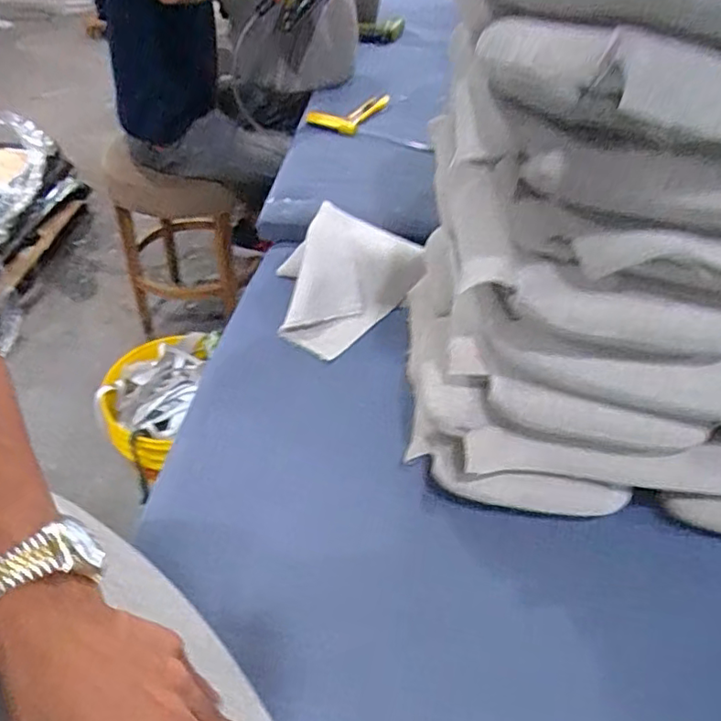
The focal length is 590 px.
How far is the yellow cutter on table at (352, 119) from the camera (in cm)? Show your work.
Endpoints: (305, 121), (388, 103)
Real size: about 18.5 cm
Size in pixels = sqrt((388 - 305)^2 + (121 - 103)^2) = 85 px
Distance from the camera = focal length * real size / size in pixels = 590 * 18.5 / 85 = 128.4 cm
